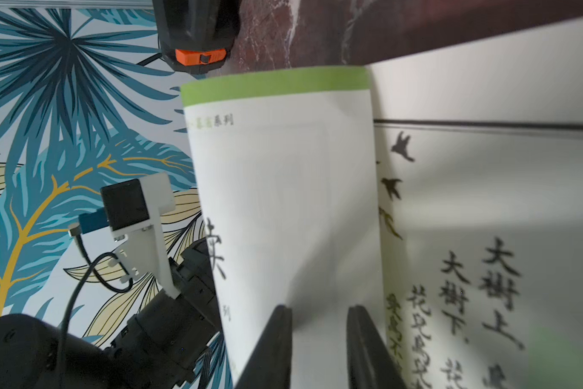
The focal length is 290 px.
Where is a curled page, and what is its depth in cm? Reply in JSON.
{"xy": [283, 192], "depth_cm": 9.7}
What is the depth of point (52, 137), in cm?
59.8
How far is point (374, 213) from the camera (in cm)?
10.6
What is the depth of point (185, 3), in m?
0.276
